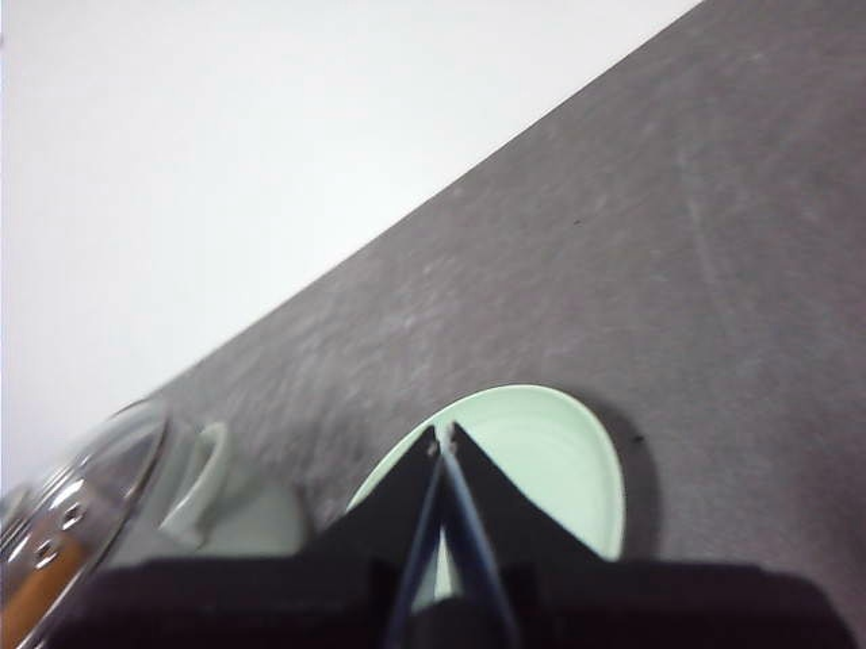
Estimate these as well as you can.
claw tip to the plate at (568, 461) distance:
21.4 cm
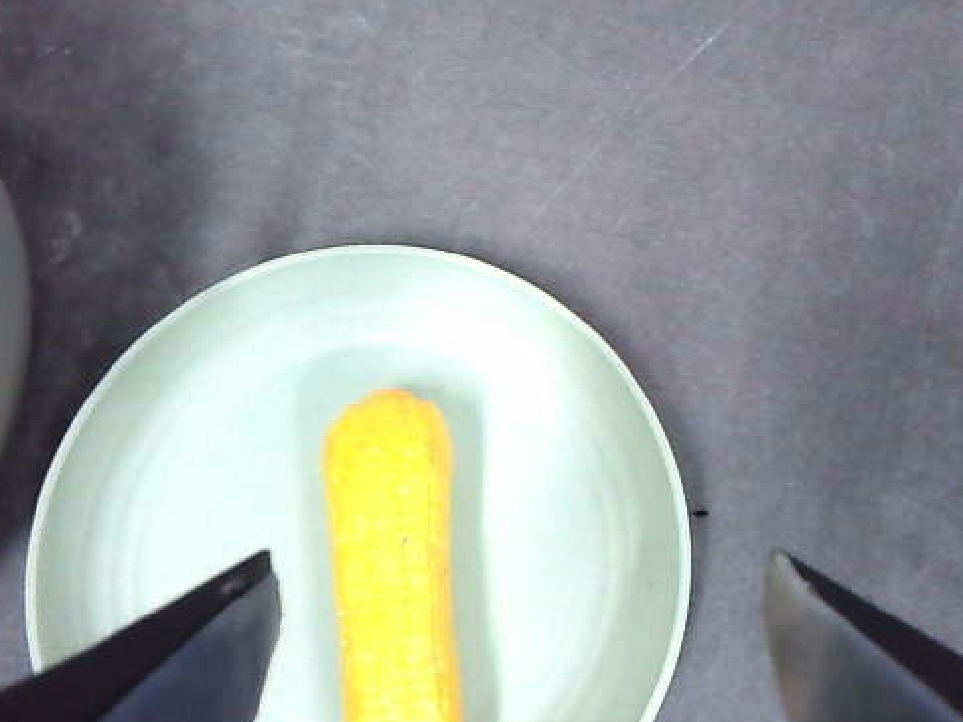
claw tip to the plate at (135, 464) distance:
20.7 cm
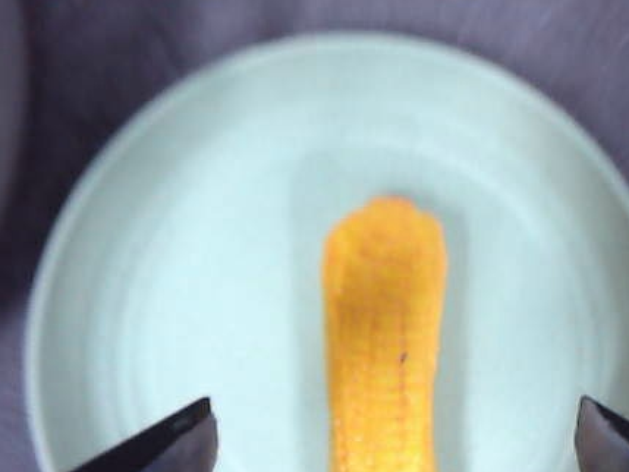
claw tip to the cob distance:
5.9 cm
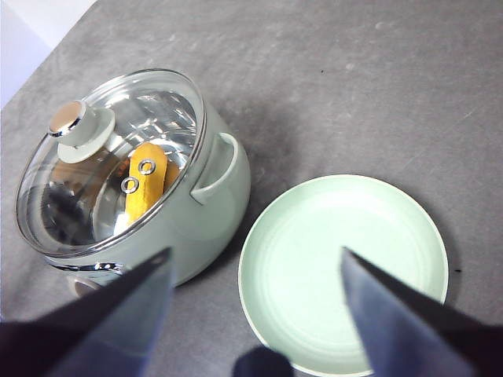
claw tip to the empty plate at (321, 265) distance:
25.6 cm
